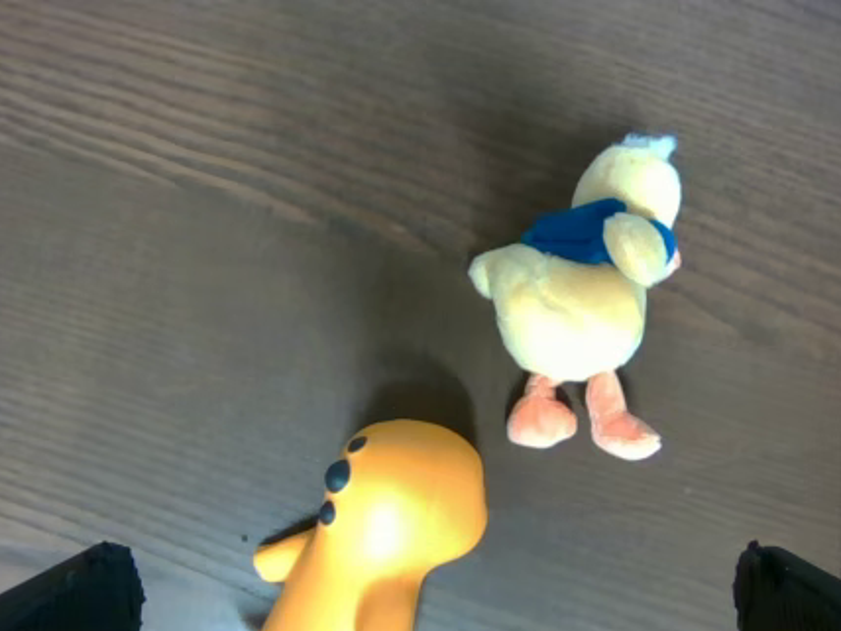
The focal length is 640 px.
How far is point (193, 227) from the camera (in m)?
0.318
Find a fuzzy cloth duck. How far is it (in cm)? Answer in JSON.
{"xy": [564, 282], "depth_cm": 26.0}
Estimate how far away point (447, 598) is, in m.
0.299
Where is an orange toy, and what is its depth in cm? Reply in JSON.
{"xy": [401, 519], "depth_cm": 24.2}
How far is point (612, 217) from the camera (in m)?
0.257
